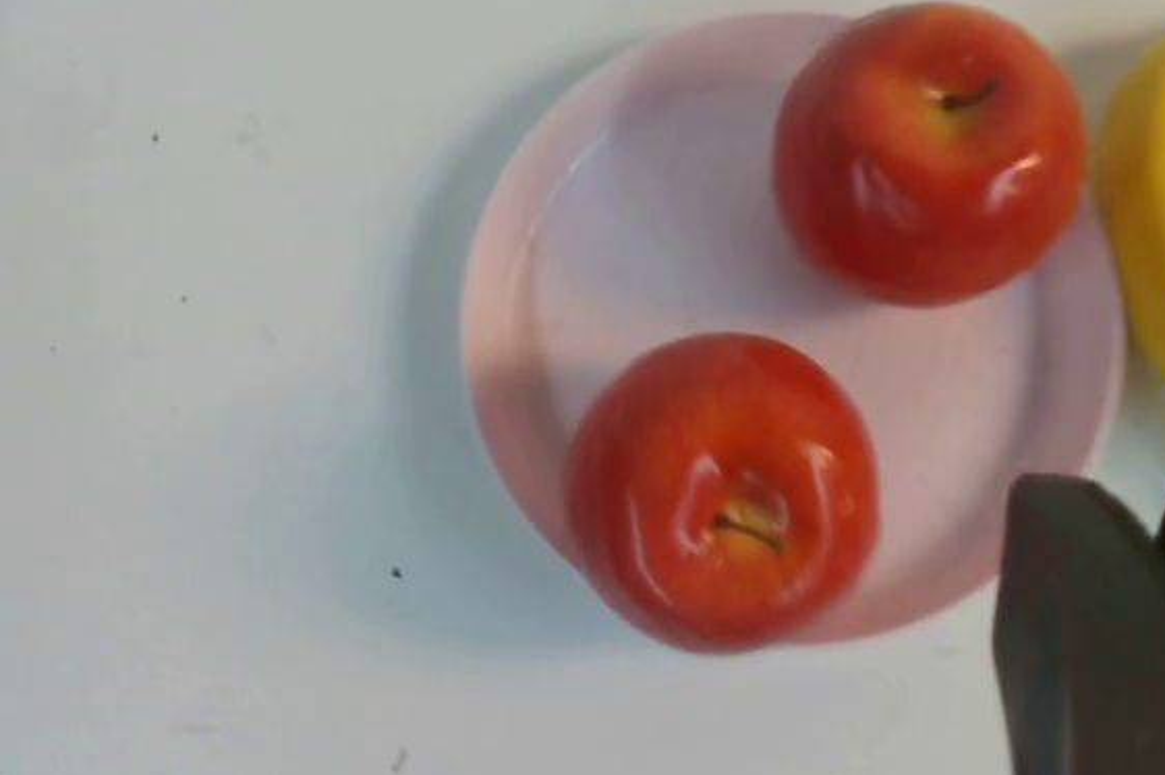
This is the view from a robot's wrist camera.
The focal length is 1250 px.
[request] Is the apple at <927, 133> small enough across to fit a 6 inches opening? Return a boolean.
[reply] True
[request] Looking at this photo, is the pink plate at <637, 177> or the apple at <927, 133> farther from where the picture was taken?
[reply] pink plate
[request] Any idea how far the pink plate at <637, 177> is from the apple at <927, 133> in inches? Digits only.
[reply] 4.1
